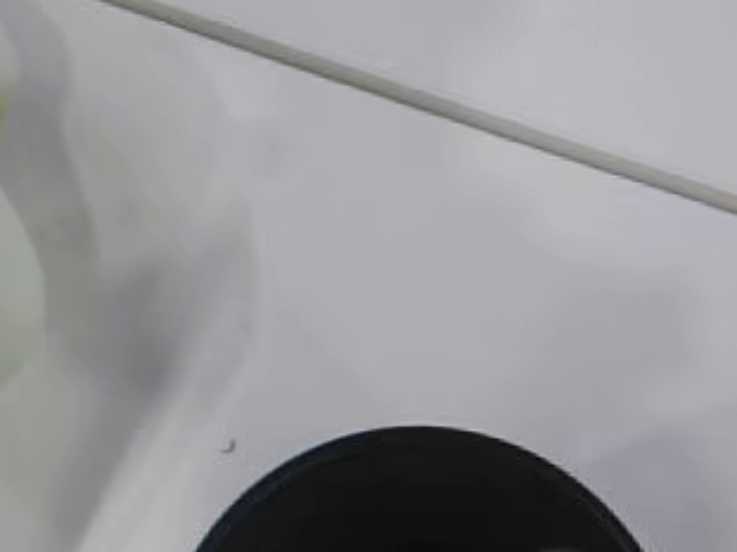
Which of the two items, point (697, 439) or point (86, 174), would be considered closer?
point (697, 439)

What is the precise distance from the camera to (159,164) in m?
0.333

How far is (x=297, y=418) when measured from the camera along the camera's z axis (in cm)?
30.1

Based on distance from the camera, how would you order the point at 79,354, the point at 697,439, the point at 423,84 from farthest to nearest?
the point at 423,84
the point at 79,354
the point at 697,439

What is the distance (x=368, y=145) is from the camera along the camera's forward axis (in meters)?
0.330

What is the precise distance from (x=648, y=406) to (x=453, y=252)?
6.6cm

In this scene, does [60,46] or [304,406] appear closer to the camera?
[304,406]

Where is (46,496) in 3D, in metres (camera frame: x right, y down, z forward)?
(-0.082, 0.056, 0.298)

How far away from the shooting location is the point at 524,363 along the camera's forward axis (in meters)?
0.301

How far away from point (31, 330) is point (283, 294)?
2.94 inches

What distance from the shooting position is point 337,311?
311 millimetres

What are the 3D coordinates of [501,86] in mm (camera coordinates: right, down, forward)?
(38, -54, 334)

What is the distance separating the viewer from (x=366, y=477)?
0.197 m

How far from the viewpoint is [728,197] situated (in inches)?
12.40

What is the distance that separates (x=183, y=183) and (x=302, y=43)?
5.5cm

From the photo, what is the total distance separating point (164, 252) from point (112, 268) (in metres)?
0.015

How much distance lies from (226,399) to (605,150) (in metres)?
0.124

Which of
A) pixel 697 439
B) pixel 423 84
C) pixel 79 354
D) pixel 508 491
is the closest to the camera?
pixel 508 491

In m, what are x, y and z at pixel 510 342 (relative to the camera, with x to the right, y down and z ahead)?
(0.037, 0.017, 0.303)

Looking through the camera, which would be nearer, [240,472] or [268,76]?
[240,472]

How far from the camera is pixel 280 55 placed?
0.345m

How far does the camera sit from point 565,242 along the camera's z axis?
313mm
